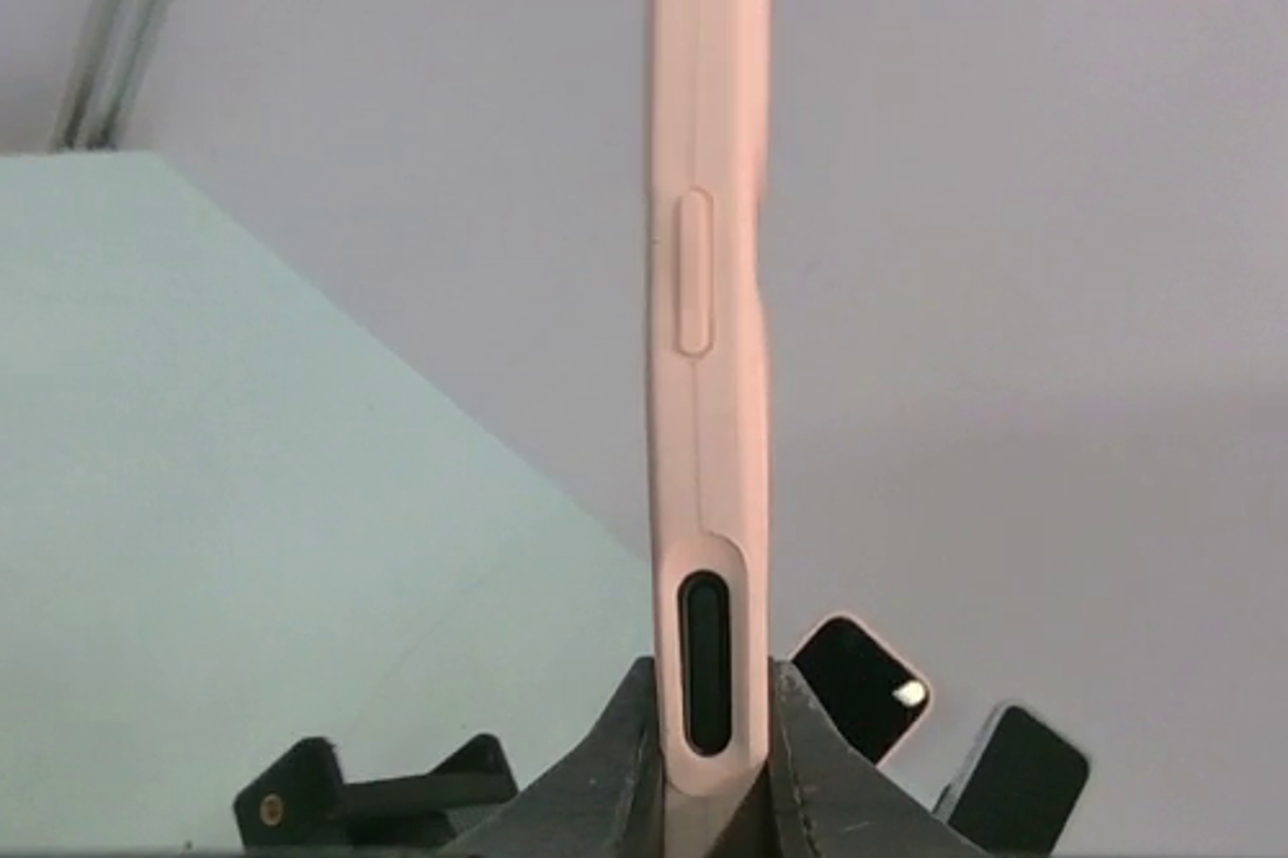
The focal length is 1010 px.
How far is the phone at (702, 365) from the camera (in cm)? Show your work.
Physical span ~ 1.2 cm
Edges: (647, 365), (766, 365)
Apparent span = 766 - 647 = 119 px
Distance = focal length * physical span / apparent span = 1010 * 1.2 / 119 = 10.2 cm
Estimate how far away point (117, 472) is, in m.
0.532
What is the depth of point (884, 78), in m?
0.602
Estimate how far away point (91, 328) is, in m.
0.593
